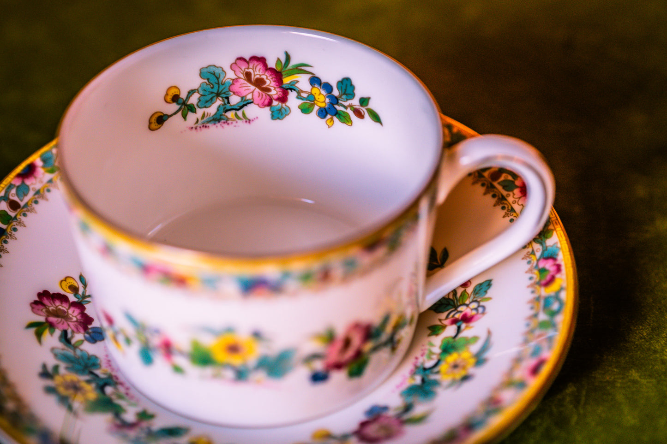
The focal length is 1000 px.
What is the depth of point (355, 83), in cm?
25.9
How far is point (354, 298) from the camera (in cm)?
19.8
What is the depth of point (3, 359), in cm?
22.4
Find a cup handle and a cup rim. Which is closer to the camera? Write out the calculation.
Cup handle: pixel (518, 229), depth ≈ 23.0 cm
Cup rim: pixel (240, 259), depth ≈ 18.6 cm
Comparison: 18.6 < 23.0
Answer: cup rim
